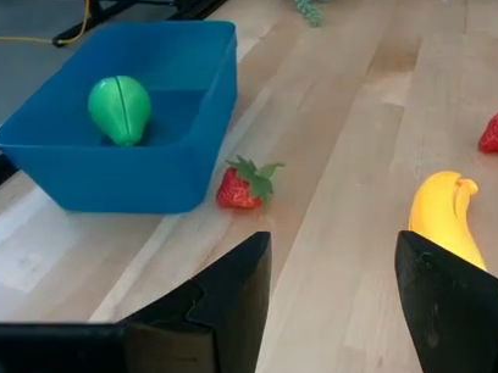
Q1. If the arm was aimed at the strawberry at <245, 184> but stopped at the yellow banana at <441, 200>, on which side of its target did it miss, left or right? Answer in JSON.
A1. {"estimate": "right"}

Q2. If I nudge the strawberry at <245, 184> away from the yellow banana, which way does it travel in the photo, left or right? Answer in JSON.
A2. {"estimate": "left"}

